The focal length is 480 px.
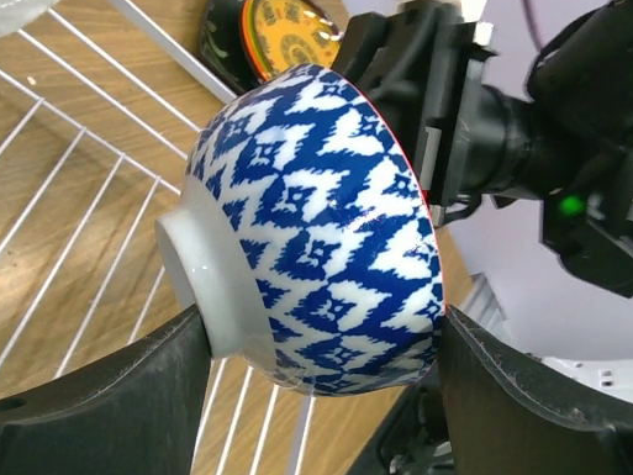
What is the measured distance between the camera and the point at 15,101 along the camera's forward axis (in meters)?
0.337

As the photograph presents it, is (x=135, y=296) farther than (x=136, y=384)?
Yes

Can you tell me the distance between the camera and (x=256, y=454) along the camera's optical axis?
0.385 meters

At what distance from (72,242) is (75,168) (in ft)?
0.184

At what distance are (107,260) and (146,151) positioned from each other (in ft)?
0.327

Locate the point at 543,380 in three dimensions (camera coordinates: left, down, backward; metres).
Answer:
(-0.040, 0.025, -0.082)

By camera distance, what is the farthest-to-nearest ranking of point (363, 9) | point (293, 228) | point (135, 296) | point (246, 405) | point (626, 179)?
point (363, 9) > point (246, 405) > point (135, 296) > point (626, 179) > point (293, 228)

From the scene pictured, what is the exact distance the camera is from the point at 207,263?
5.21 inches

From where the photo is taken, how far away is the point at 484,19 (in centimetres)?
64.6

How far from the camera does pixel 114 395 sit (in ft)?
0.266

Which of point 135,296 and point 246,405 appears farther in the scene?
point 246,405

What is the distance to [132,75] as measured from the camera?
1.330 feet

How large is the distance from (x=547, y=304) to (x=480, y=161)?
22.85 inches

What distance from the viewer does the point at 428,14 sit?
20.3cm

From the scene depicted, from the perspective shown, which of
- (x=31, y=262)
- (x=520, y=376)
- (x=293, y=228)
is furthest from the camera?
(x=31, y=262)

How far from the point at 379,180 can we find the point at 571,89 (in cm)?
16.9

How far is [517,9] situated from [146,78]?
0.478m

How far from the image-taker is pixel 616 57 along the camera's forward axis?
215 millimetres

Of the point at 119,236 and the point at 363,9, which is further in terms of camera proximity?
the point at 363,9

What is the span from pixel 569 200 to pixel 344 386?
199mm

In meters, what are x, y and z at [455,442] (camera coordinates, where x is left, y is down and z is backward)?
(-0.023, 0.034, -0.077)

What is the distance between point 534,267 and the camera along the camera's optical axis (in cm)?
72.0

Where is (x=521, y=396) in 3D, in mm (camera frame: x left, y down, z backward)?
(-33, 26, -76)
